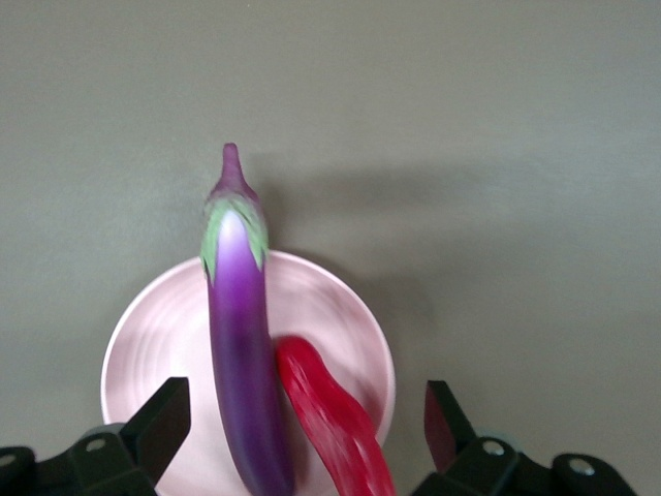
### What distance separates the surface at (539,383) from the surface at (162,24)?
39.4 centimeters

### Which is closer: the surface at (478,351), the surface at (162,24)?
The surface at (162,24)

### Estimate how far from the lens the surface at (539,383) is.
32.4 centimeters

